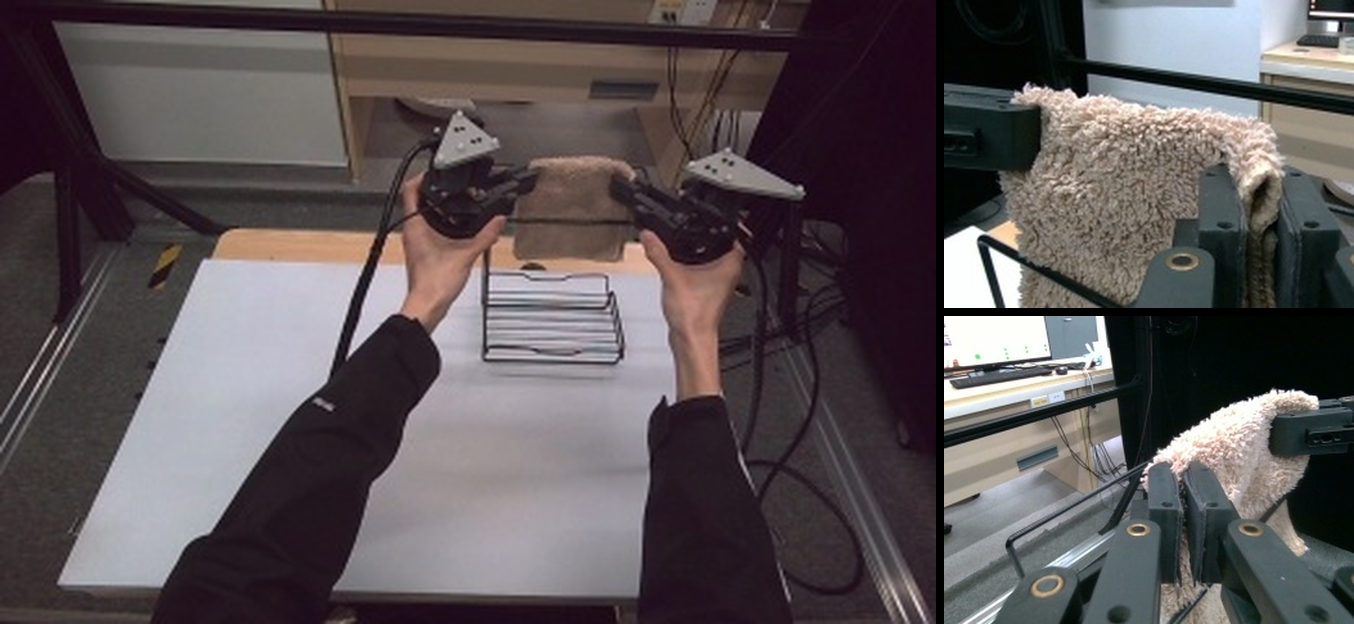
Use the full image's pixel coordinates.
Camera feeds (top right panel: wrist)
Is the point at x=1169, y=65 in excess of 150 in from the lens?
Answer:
no
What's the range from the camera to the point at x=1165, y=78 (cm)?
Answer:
123.9 cm
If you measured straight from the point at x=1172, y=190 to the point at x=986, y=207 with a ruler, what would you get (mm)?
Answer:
2045 mm
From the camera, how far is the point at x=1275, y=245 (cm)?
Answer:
8.5 cm
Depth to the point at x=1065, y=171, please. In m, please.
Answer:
0.151 m
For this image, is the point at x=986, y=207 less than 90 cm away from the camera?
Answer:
no
